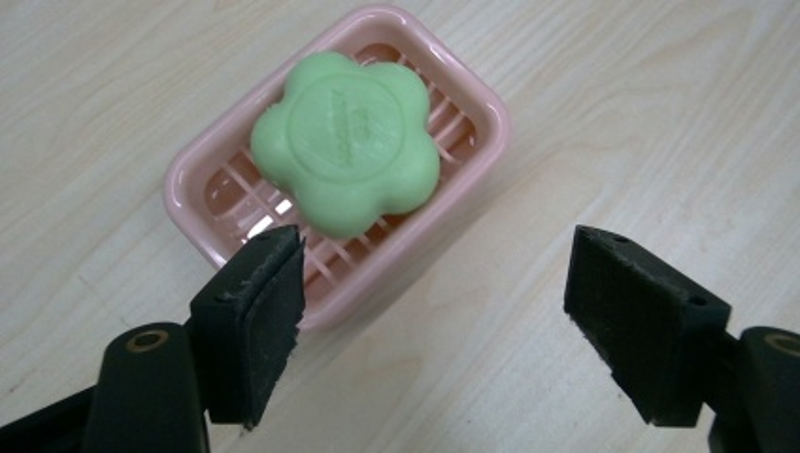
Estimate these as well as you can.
Prompt: is the green flower-shaped soap narrow enough for a gripper opening of 16 centimetres?
Response: yep

Prompt: i want the green flower-shaped soap at (342, 146) where the pink soap dish at (225, 204) is. how far left/right, up/down and forward/back in camera terms? Use centimeters.
Response: left by 5.1 centimetres, down by 1.7 centimetres, forward by 3.1 centimetres

